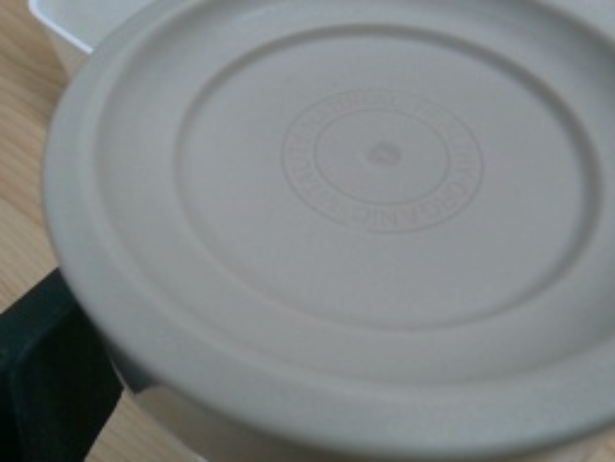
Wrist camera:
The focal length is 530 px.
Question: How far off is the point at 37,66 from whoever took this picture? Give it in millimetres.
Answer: Estimated at 291 mm.

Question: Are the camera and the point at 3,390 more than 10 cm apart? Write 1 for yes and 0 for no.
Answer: 0

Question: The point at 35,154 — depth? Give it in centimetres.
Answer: Close to 25.1 cm.

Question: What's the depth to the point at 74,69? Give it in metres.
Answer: Roughly 0.240 m.

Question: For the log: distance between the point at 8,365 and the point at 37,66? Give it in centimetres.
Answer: roughly 27.7 cm

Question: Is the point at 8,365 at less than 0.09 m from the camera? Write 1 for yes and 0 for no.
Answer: 1

